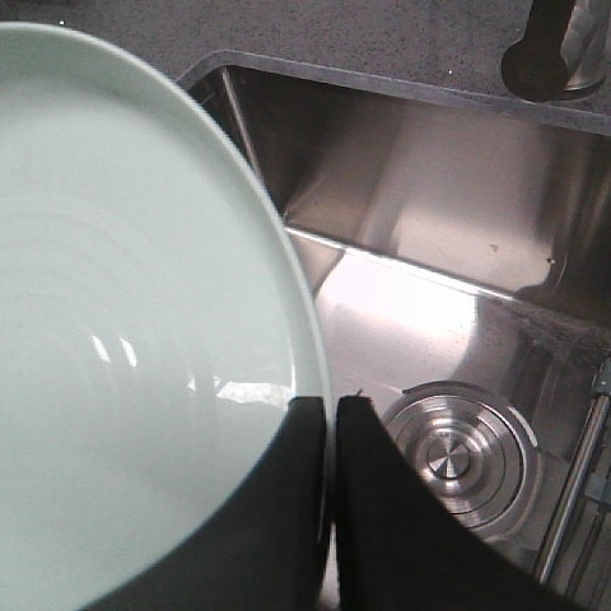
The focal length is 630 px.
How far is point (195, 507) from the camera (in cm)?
15.0
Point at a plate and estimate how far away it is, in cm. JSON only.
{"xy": [93, 331], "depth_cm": 16.0}
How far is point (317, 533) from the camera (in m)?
0.080
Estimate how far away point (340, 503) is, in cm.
9.6
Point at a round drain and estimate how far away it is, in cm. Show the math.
Location: (456, 453)
Edges: (416, 386), (530, 513)
Span in pixels = √((530 - 416)² + (513 - 386)²) = 171 px
Physical span ≈ 13.4 cm
Distance from the camera = focal length · physical span / span in pixels = 630 · 13.4 / 171 = 49.4 cm
